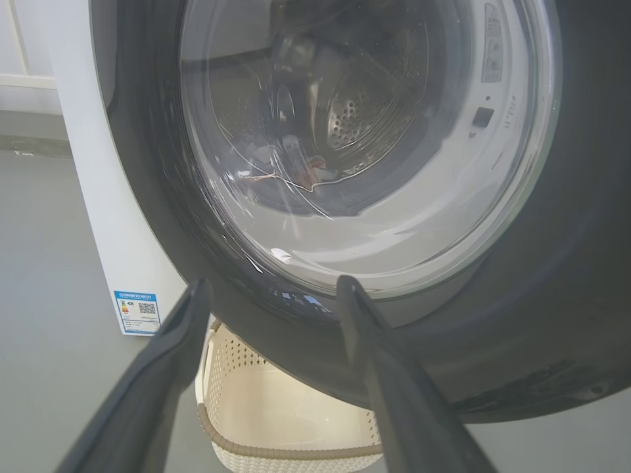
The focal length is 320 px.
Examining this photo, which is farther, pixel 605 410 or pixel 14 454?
pixel 605 410

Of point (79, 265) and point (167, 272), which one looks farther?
point (79, 265)

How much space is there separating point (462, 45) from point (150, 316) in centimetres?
57.8

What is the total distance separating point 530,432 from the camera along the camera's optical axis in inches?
22.21

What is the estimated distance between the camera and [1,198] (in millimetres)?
789

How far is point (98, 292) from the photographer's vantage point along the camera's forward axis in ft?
2.028

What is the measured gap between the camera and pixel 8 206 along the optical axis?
77.9cm

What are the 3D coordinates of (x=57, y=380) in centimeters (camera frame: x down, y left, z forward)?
(23.4, 41.3, 47.3)

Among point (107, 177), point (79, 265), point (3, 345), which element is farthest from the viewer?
point (79, 265)

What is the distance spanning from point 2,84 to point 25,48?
6.38 inches

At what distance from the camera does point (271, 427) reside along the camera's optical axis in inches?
19.49

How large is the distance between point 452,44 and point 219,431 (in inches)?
23.01

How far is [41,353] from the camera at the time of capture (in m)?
0.500

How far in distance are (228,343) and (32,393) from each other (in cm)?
31.2

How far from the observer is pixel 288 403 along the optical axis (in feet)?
1.742

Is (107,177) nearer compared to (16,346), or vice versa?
(107,177)

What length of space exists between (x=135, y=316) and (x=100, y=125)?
32.6cm

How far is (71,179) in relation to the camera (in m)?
0.923

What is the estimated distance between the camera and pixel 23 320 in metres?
0.540

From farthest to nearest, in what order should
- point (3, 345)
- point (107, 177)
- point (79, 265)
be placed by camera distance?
point (79, 265) > point (3, 345) > point (107, 177)

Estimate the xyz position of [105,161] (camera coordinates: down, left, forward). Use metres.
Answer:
(-0.089, 0.250, 0.357)

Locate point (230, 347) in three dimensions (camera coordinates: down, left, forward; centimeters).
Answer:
(17.9, 13.7, 51.2)

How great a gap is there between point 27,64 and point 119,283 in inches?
36.11
